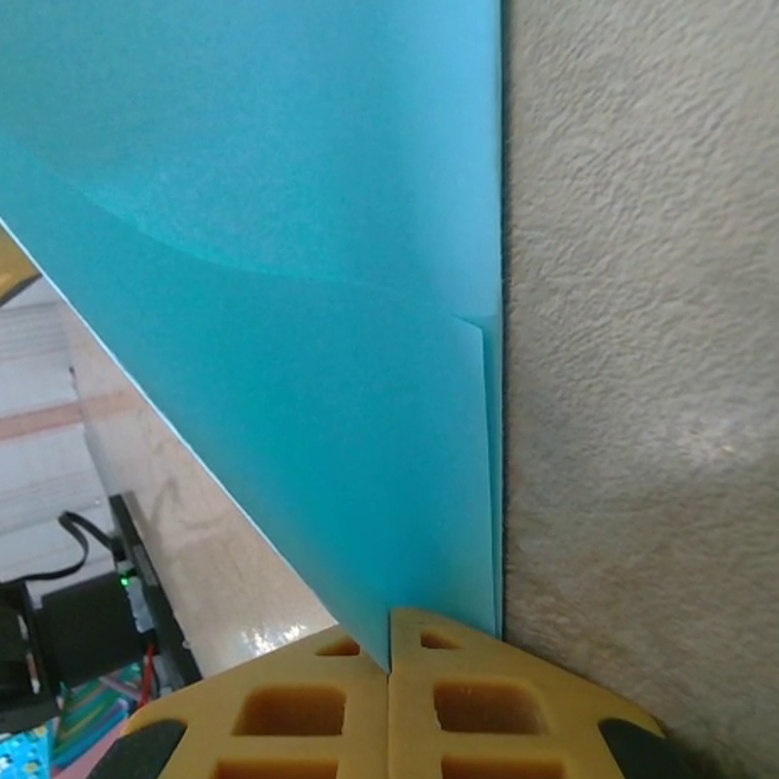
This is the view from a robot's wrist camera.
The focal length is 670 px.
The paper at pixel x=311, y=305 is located 50 millimetres from the end effector's fingertips.
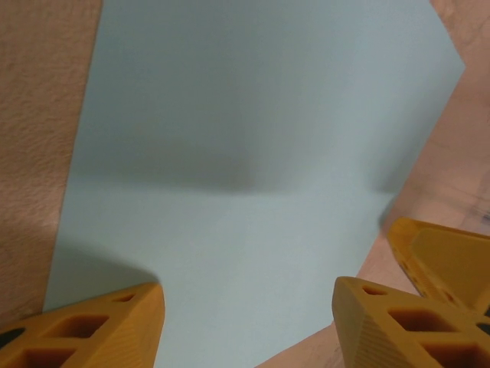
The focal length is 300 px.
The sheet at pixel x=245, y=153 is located 43 millimetres from the end effector's fingertips.
